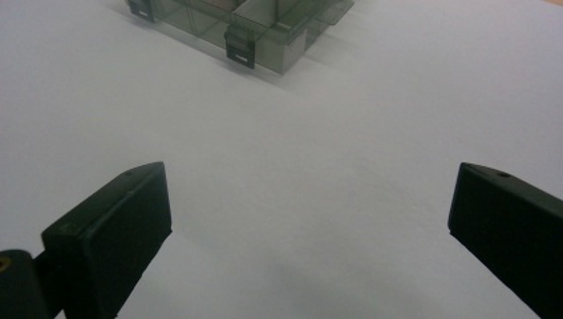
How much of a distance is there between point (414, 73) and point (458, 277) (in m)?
0.171

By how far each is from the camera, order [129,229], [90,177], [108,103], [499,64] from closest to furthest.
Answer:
[129,229] → [90,177] → [108,103] → [499,64]

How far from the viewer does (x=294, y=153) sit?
0.673ft

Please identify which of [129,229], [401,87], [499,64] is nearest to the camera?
[129,229]

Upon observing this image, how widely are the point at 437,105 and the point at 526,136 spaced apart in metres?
0.069

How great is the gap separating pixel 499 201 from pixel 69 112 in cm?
26.6

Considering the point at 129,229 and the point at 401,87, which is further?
the point at 401,87

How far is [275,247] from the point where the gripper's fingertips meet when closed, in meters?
0.074

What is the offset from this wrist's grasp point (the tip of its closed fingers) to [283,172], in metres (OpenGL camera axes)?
(-0.007, -0.002, -0.085)

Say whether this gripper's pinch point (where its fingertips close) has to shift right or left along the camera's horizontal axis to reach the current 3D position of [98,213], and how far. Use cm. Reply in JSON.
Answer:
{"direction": "left", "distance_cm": 4.8}

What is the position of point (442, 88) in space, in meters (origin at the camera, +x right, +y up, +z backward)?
(0.139, 0.061, -0.247)

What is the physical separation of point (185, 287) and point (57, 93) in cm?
19.0

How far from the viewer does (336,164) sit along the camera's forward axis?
202 millimetres

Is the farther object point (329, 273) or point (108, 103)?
point (108, 103)

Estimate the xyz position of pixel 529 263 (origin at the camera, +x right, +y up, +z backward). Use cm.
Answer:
(5.9, -2.5, -6.9)

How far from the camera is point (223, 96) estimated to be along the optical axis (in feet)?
0.763

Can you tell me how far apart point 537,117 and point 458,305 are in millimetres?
177

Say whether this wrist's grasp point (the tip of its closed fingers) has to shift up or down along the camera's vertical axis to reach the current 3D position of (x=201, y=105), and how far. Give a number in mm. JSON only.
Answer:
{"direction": "up", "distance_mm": 48}

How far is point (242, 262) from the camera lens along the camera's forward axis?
16.4 cm

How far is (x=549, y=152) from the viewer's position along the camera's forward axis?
0.215 metres

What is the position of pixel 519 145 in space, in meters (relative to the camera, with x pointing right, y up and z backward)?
(0.182, 0.010, -0.218)

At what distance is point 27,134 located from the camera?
0.677ft

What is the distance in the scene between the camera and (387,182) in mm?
196

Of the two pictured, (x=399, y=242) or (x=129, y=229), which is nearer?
(x=129, y=229)

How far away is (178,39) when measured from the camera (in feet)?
0.885

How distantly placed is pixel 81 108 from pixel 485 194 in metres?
0.259

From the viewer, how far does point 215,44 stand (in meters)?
0.262
